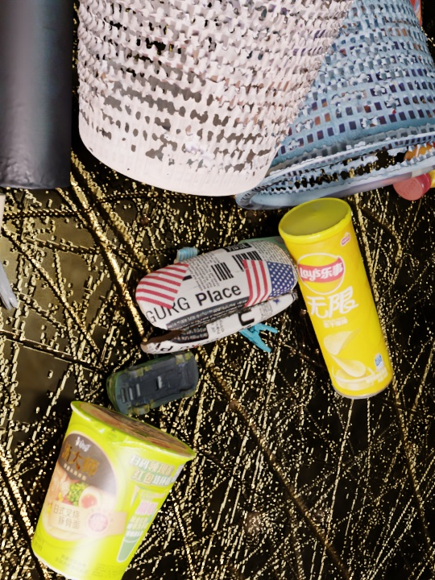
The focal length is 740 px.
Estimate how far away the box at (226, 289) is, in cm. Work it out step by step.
Edges: (135, 295), (296, 296)
Physical size across the view: about 14.9 cm
Size in pixels = sqrt((296 - 135)^2 + (296 - 295)^2) = 161 px
Distance = focal length * physical size / size in pixels = 740 * 14.9 / 161 = 68.5 cm
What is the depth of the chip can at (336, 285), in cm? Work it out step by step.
Edges: (309, 200), (374, 395)
Physical size across the view: about 21.2 cm
Size in pixels = sqrt((374 - 309)^2 + (395 - 200)^2) = 206 px
Distance = focal length * physical size / size in pixels = 740 * 21.2 / 206 = 76.2 cm
